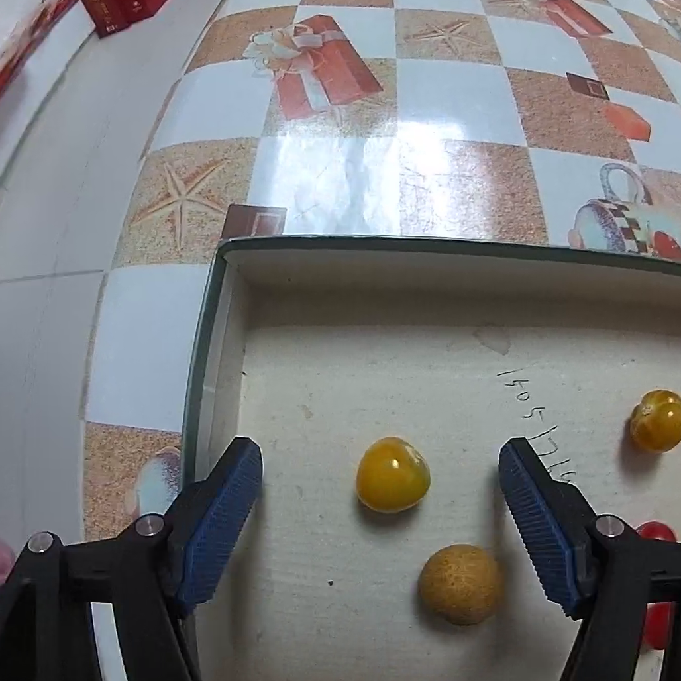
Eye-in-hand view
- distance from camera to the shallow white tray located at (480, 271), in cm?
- Roughly 12.5 centimeters.
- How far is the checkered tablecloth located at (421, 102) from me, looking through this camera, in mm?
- About 177 millimeters from the camera.
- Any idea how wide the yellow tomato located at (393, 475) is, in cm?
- I'd estimate 2.2 centimeters.
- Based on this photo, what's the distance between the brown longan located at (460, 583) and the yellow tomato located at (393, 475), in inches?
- Looks like 1.4 inches.
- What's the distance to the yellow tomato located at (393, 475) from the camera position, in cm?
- Roughly 11.2 centimeters from the viewpoint.
